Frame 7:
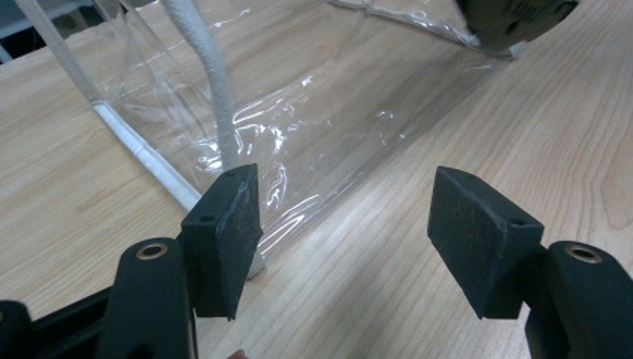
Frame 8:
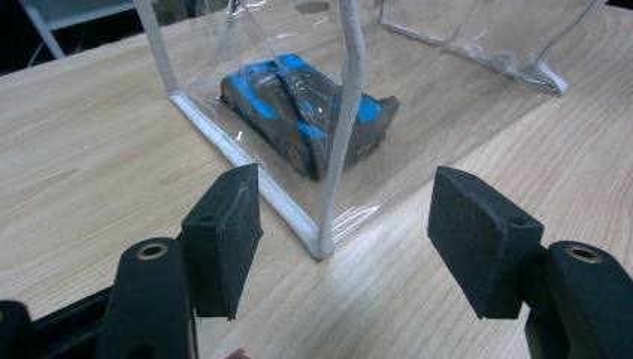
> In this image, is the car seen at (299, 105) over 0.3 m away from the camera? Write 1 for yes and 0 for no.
0
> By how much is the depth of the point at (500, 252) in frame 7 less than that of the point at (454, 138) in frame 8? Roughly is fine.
0.15 m
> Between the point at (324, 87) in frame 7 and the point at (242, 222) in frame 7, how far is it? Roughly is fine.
0.17 m
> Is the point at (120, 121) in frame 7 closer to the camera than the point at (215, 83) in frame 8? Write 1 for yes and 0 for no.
1
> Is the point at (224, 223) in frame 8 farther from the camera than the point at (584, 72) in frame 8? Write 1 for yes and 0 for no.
0
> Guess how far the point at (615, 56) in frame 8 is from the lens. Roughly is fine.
0.30 m
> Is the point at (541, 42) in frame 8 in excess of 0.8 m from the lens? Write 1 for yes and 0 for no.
0
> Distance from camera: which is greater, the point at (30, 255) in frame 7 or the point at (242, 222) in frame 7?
the point at (30, 255) in frame 7
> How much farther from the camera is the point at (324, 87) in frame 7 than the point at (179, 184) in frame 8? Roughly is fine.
0.03 m
